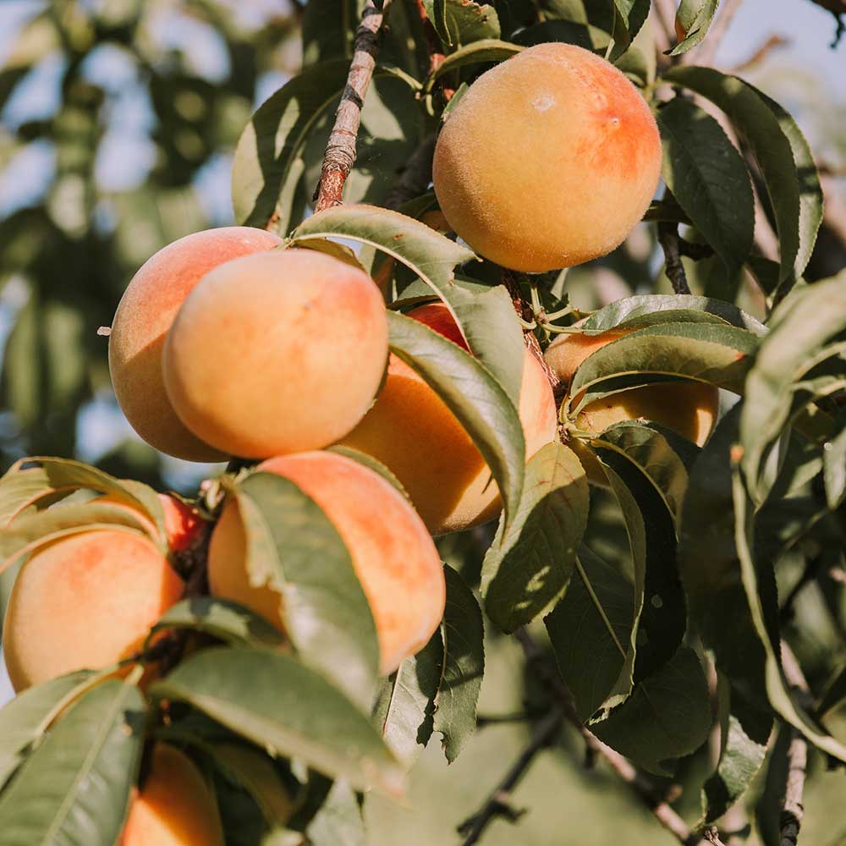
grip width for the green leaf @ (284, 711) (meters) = 0.026
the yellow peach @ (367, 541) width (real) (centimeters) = 7.4
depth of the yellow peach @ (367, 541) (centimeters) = 46.6
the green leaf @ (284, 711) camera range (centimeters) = 41.6
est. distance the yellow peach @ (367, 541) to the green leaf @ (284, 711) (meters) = 0.069
